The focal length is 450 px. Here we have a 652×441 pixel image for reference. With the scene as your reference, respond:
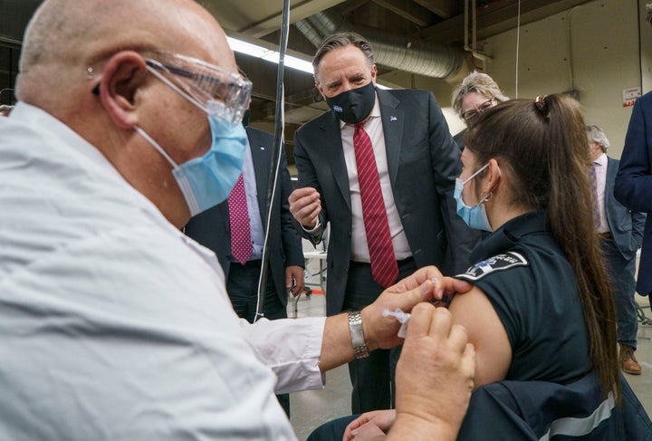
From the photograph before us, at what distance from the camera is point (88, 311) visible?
1.36 ft

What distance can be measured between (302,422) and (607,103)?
185 inches

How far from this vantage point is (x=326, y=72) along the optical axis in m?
1.80

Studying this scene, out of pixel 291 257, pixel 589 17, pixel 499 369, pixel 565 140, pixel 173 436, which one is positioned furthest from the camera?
pixel 589 17

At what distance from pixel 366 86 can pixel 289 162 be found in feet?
31.4

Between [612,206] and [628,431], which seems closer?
[628,431]

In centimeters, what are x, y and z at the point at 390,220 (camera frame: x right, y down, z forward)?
(25, 0, 175)

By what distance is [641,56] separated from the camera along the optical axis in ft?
15.0

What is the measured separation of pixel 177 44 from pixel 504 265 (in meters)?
0.71

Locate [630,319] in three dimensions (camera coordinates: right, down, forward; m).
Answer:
(2.03, 0.66, 2.97)

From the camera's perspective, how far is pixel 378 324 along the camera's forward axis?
104cm

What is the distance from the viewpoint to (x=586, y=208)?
996mm

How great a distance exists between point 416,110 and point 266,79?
5256 millimetres

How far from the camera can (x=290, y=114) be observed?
759 centimetres

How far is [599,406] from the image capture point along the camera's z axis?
2.74 ft

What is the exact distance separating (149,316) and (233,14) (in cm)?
379

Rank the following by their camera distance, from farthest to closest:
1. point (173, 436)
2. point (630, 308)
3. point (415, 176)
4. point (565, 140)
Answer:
point (630, 308) > point (415, 176) > point (565, 140) > point (173, 436)

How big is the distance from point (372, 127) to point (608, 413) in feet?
4.24

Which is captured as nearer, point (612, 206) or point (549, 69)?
point (612, 206)

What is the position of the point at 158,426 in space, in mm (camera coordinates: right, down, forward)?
(-153, 188, 407)

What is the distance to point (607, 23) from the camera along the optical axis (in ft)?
15.9

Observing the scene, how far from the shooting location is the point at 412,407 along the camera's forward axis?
67 centimetres

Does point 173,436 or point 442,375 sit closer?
point 173,436
